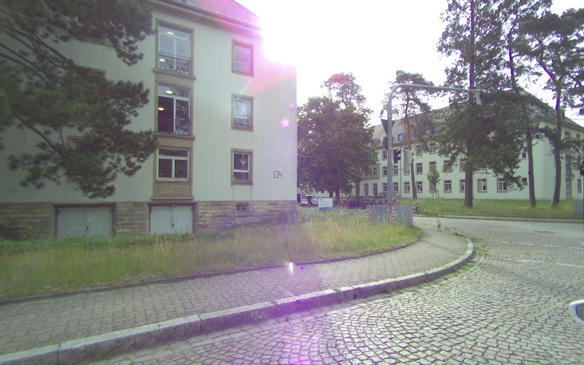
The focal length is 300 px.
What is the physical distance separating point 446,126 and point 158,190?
71.9ft

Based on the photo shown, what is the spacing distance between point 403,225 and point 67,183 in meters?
15.9

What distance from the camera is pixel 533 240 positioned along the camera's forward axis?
985 cm

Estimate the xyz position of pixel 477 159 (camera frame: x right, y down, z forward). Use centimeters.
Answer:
(1300, -175, 2131)

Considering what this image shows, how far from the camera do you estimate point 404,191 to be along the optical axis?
61.9 m

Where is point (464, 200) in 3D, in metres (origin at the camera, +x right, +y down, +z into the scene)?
(15.44, 1.34, 27.10)

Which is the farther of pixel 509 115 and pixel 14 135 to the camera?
pixel 509 115

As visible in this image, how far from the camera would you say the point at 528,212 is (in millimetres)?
20605

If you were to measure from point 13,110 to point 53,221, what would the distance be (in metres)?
8.83

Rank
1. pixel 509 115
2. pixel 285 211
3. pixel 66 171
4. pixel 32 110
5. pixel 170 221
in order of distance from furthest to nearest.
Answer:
1. pixel 509 115
2. pixel 285 211
3. pixel 170 221
4. pixel 66 171
5. pixel 32 110

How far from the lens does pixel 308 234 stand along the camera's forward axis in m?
7.78

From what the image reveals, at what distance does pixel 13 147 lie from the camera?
45.7ft

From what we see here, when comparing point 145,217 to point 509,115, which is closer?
point 145,217

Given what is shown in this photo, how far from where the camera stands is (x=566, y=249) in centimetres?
829

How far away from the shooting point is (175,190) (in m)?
17.5

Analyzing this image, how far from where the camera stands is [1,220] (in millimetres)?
13654

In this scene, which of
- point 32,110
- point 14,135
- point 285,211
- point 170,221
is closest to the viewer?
point 32,110

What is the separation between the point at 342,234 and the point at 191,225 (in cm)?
1277

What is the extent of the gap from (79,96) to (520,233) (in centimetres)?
1613

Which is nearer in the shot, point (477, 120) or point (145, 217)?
point (145, 217)

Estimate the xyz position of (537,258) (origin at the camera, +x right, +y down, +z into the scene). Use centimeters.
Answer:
(588, 170, 723)

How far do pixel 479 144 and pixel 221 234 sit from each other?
72.5ft

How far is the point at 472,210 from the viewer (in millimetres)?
22280
